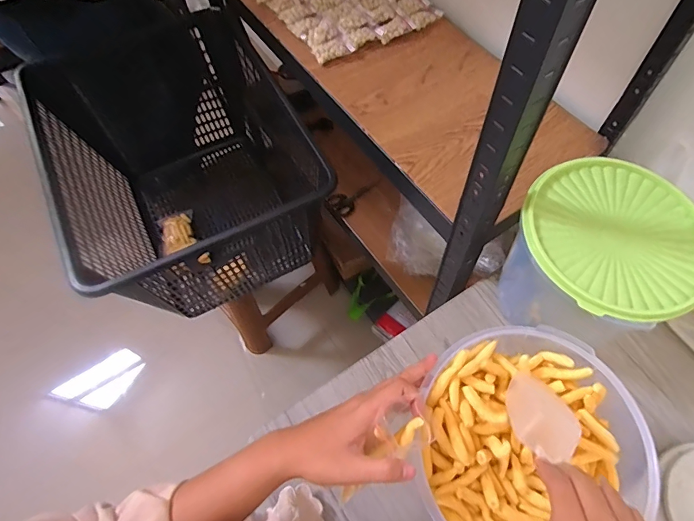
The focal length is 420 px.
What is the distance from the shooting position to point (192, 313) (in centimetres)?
92.2

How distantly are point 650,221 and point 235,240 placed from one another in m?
0.59

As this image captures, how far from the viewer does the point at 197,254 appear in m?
0.68

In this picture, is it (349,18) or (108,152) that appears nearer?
(349,18)

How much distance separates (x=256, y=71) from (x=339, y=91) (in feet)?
1.73

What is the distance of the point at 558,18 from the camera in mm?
293

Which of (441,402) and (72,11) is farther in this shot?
(72,11)

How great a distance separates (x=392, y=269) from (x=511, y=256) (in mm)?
376

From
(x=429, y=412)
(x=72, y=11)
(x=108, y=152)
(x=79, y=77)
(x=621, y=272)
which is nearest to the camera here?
(x=429, y=412)

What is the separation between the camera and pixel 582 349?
0.39m

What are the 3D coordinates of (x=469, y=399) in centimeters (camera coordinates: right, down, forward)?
(11.4, 12.8, 38.1)

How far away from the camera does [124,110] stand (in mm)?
1215

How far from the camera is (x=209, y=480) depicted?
0.35 m

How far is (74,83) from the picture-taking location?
3.439 ft

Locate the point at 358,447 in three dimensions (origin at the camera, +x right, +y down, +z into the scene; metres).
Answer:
(0.010, 0.148, 0.336)

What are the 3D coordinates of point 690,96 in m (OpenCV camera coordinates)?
(0.455, -0.216, 0.523)

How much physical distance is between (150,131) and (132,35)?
32.1 cm

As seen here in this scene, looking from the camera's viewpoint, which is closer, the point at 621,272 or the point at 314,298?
the point at 621,272

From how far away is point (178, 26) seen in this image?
1.10 m

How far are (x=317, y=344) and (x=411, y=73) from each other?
1.05 metres

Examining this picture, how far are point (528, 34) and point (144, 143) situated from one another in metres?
1.26

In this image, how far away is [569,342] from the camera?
0.39 metres

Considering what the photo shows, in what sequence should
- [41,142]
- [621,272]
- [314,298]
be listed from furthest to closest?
[314,298] > [41,142] > [621,272]
